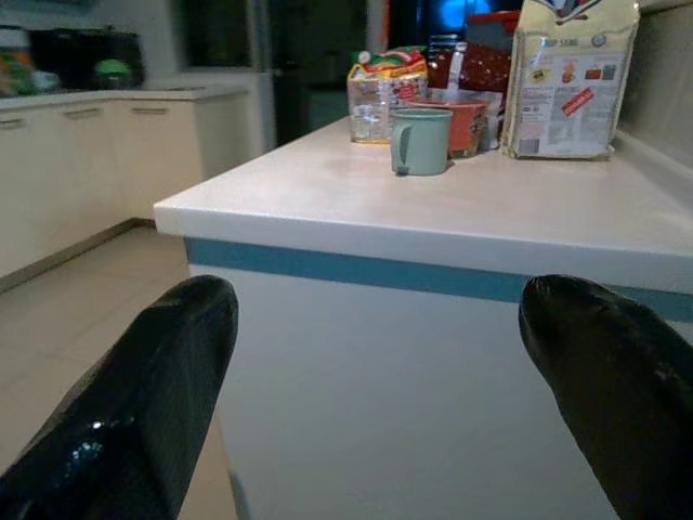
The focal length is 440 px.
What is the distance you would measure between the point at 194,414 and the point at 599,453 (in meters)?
0.072

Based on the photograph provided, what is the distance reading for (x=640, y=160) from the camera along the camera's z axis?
0.564 meters

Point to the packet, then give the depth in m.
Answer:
[569, 77], 0.600 m

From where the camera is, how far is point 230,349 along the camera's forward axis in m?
0.098

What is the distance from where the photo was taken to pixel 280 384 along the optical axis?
52.7 centimetres

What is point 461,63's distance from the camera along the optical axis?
0.716 metres

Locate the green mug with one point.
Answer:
(419,139)

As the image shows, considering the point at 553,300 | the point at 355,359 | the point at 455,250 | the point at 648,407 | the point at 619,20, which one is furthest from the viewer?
the point at 619,20

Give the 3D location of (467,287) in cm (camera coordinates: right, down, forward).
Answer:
(11.3, 2.9, 40.7)

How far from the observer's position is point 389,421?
504 mm

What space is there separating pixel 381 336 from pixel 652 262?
0.812 feet

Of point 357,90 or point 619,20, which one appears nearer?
point 619,20

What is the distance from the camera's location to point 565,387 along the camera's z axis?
86 millimetres

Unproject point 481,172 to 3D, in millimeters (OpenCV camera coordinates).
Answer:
(182, -112, 587)

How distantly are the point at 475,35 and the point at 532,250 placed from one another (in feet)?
1.831

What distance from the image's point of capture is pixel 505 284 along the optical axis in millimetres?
396

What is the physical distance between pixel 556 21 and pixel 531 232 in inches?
15.67

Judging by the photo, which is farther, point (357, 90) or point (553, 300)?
point (357, 90)

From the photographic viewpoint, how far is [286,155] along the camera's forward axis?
2.349ft
